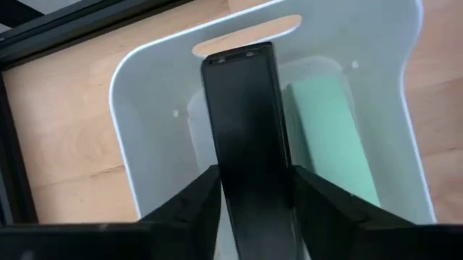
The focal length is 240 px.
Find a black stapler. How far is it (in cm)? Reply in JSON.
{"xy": [246, 123], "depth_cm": 9.4}
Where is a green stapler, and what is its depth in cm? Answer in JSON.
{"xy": [329, 137], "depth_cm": 12.6}
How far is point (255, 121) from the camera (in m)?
0.094
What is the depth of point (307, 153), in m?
0.131
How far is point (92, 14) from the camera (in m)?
0.181
